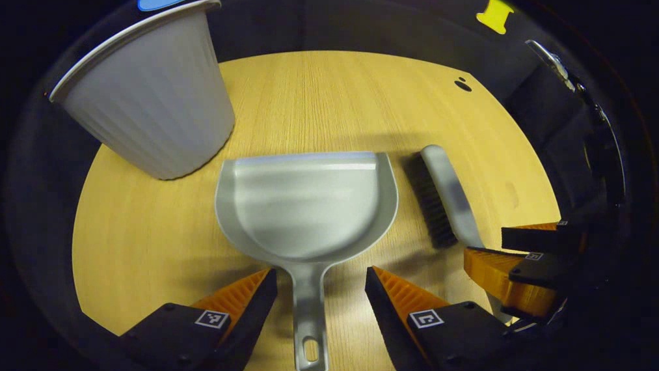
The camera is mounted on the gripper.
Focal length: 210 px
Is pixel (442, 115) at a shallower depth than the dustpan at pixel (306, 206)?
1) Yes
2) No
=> 2
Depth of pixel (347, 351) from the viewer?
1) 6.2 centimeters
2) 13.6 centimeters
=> 2
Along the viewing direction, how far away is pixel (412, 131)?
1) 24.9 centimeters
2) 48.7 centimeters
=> 1
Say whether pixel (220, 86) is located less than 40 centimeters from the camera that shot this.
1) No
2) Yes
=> 2
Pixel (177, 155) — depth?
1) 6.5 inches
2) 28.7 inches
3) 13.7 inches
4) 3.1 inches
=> 1
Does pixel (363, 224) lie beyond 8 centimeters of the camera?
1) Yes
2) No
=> 1
